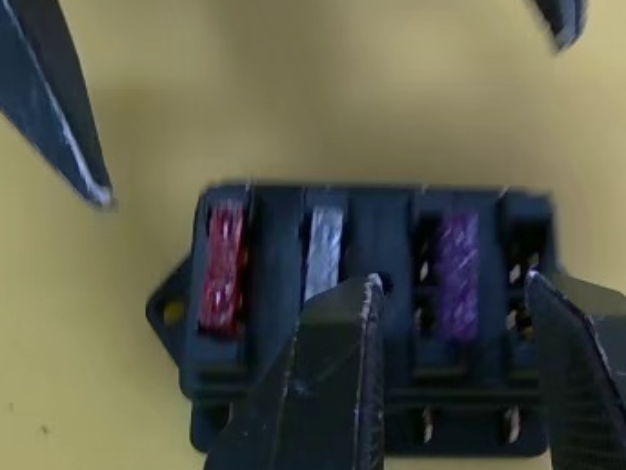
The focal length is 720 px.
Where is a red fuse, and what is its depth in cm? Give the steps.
Pixel: (221, 301)
Edges: (217, 333), (232, 203)
Apparent size = √((232 - 217)² + (333 - 203)²) = 131 px
True size ≈ 2.2 cm
Depth = focal length × true size / apparent size = 720 × 2.2 / 131 = 12.1 cm
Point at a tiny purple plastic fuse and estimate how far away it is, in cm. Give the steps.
Pixel: (459, 228)
Edges: (457, 214), (457, 339)
Apparent size = 339 - 214 = 125 px
True size ≈ 2.1 cm
Depth = focal length × true size / apparent size = 720 × 2.1 / 125 = 12.1 cm
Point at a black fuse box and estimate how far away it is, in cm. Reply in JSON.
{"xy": [459, 396], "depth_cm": 11.6}
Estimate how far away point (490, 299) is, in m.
0.122
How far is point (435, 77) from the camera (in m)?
0.149
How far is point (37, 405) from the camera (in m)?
0.126
